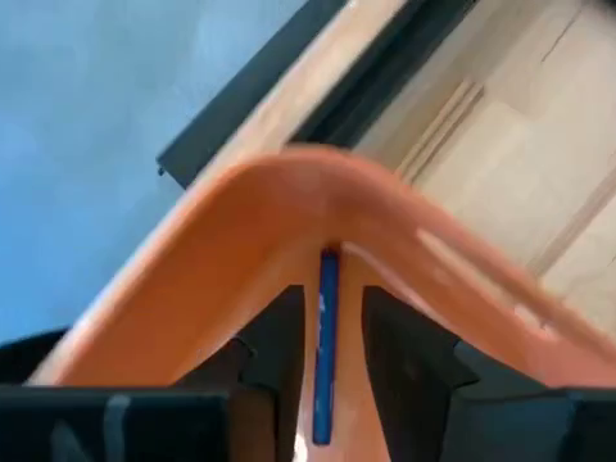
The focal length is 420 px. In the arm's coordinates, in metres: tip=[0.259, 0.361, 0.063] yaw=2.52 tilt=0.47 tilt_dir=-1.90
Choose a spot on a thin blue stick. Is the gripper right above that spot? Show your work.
Thin blue stick: pixel (326, 353)
Spot straight below the gripper: (350, 296)
Offset right in the image ≈ -0.010 m
Offset up in the image ≈ -0.023 m
Image right, in the arm's axes = (cos(yaw), sin(yaw)) = (cos(2.52), sin(2.52)) = (-0.813, 0.582)
Image up, in the arm's axes = (-sin(yaw), cos(yaw)) = (-0.582, -0.813)
Move = offset right × image right + offset up × image up = -0.010 × (-0.813, 0.582) + (-0.023) × (-0.582, -0.813) = (0.022, 0.013) m
Target = tip + move = (0.259, 0.361) + (0.022, 0.013) = (0.281, 0.374) m
Length of the move = √(0.022² + 0.013²) = 0.026 m
Lined up (within 0.02 m)? 0.026 ≥ 0.02, so no
